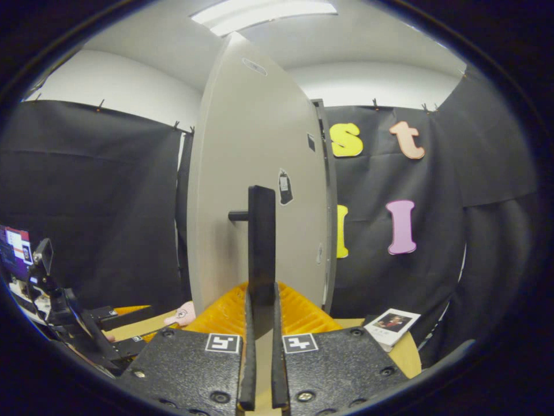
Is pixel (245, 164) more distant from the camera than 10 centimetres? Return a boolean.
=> True
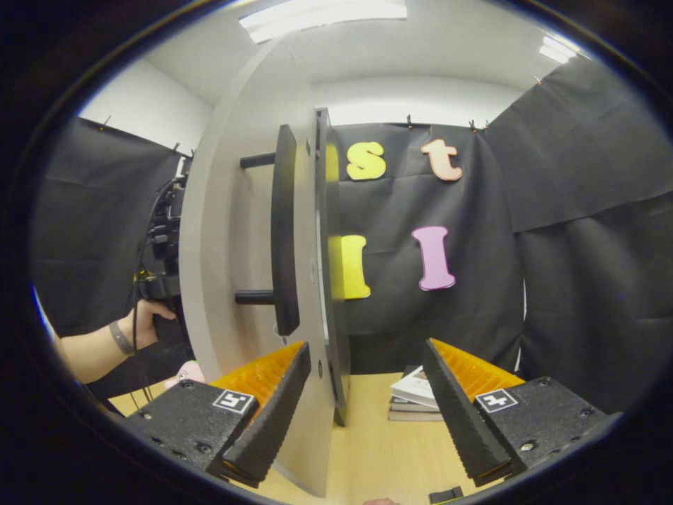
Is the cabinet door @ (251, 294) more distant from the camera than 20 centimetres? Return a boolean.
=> False
